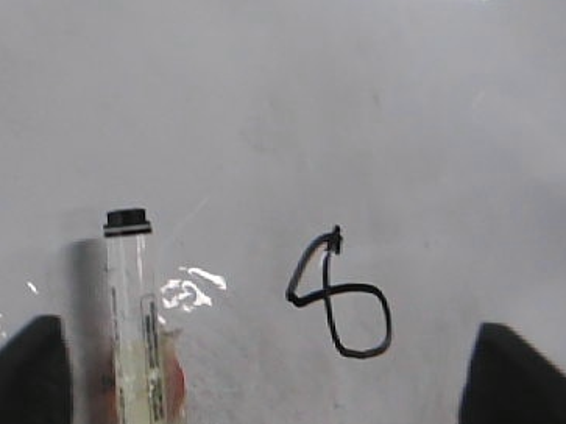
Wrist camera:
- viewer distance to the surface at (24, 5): 25.4 cm.
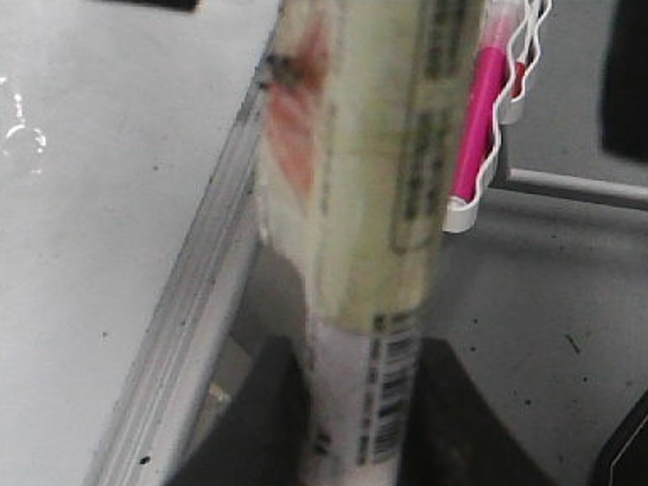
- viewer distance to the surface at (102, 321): 21.3 cm.
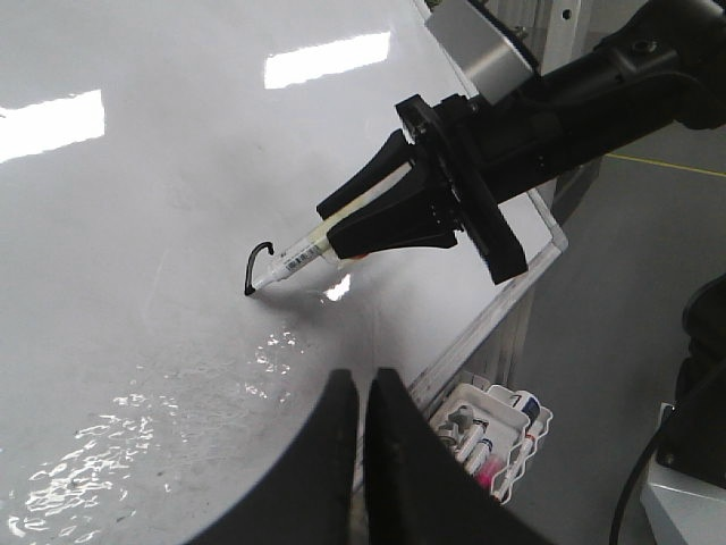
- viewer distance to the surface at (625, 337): 194.0 cm.
